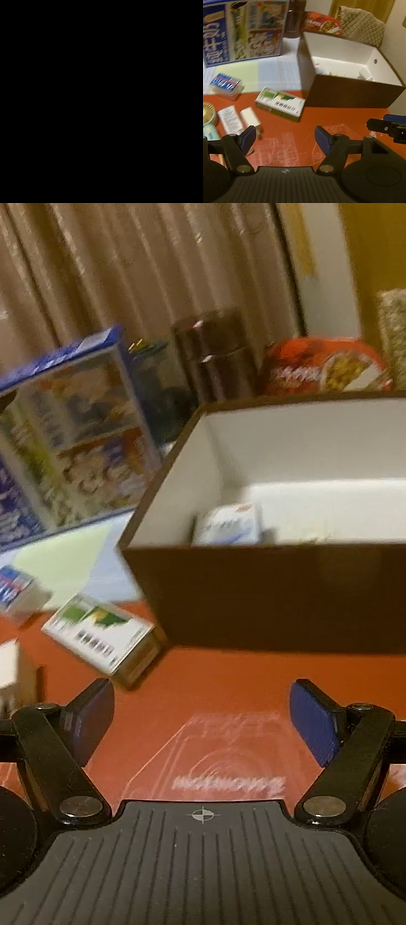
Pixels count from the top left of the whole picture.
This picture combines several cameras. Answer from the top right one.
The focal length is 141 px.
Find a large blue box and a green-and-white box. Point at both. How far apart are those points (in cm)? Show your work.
Large blue box: pixel (241, 29), depth ≈ 37.1 cm
Green-and-white box: pixel (279, 103), depth ≈ 34.4 cm
Offset across the image ≈ 24.6 cm
Depth offset = 37.1 - 34.4 = 2.7 cm
Total distance = sqrt(offset across the image^2 + depth offset^2) = sqrt(24.6^2 + 2.7^2) = 24.7 cm
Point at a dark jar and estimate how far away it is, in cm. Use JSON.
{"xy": [296, 18], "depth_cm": 55.7}
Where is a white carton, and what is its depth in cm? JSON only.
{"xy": [230, 119], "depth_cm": 31.7}
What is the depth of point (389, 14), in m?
0.694
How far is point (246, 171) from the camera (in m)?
0.058
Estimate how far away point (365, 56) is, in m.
0.532
